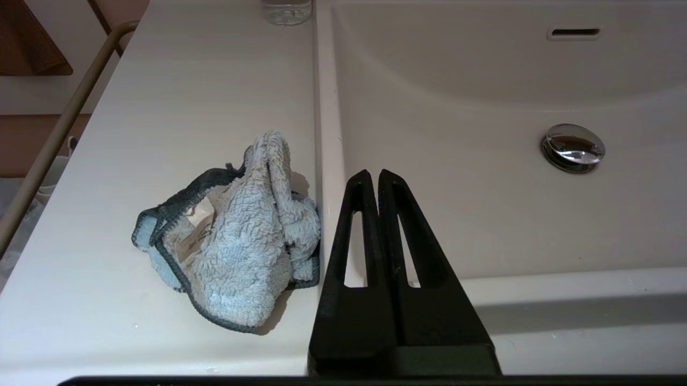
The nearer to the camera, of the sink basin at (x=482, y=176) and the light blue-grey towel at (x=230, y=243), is the light blue-grey towel.
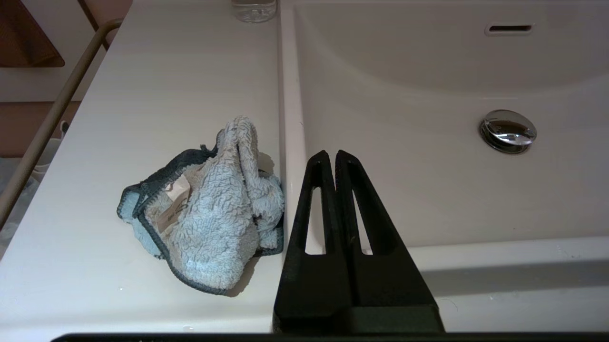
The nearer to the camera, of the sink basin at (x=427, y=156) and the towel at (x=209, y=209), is the towel.
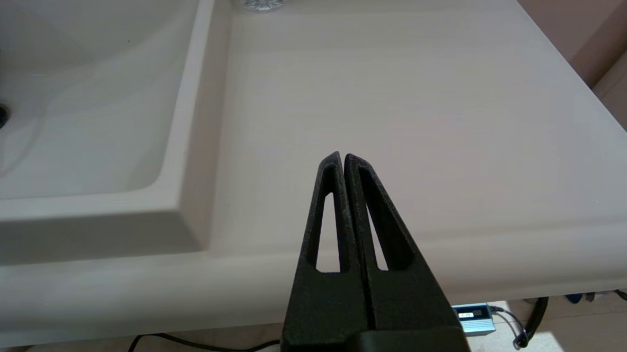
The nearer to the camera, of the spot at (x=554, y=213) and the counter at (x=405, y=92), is the spot at (x=554, y=213).
